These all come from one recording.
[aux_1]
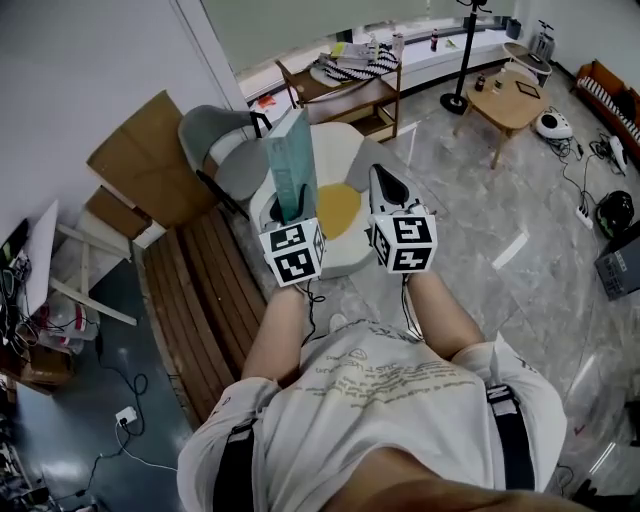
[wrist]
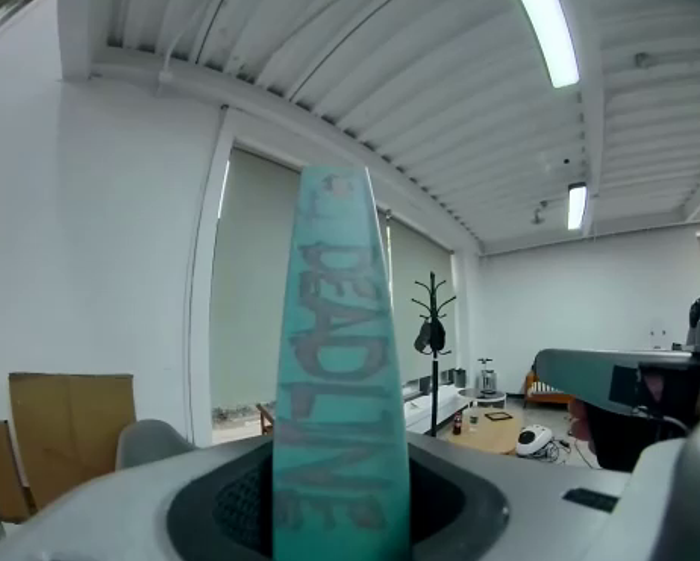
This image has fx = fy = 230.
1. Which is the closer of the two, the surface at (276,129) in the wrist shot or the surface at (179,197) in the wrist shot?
The surface at (179,197) in the wrist shot.
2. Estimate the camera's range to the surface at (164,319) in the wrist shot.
2.9 ft.
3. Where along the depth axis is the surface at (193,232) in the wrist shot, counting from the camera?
3.5 ft.
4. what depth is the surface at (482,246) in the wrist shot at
14.4 ft.
